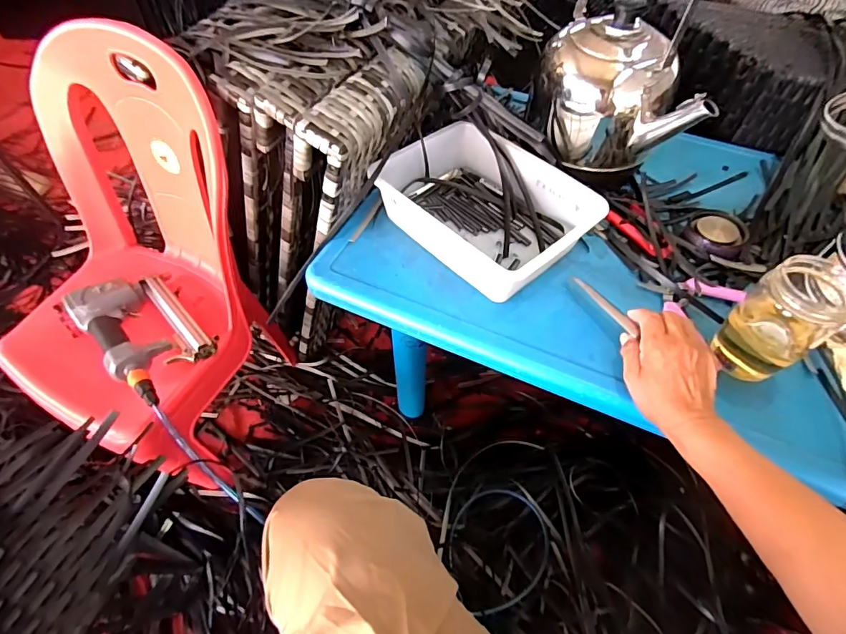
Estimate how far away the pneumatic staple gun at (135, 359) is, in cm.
69.6
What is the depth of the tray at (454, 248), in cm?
62.8
